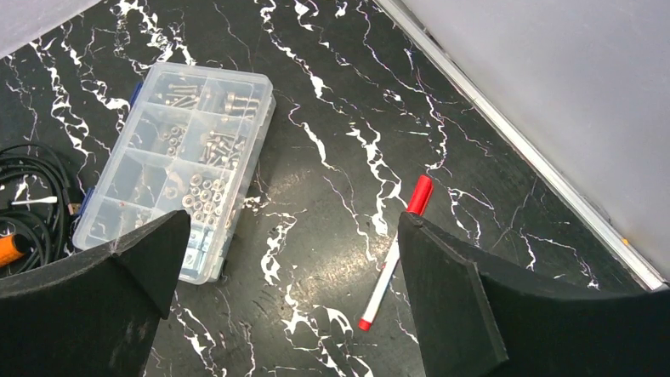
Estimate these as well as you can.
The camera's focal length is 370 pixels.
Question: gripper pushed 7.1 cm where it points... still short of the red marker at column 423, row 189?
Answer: yes

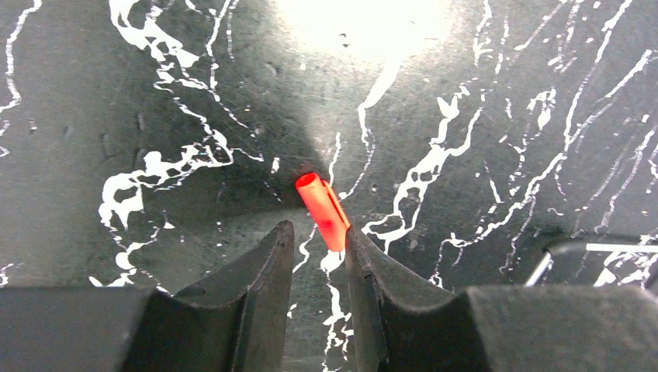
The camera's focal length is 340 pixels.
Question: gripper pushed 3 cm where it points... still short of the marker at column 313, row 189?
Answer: no

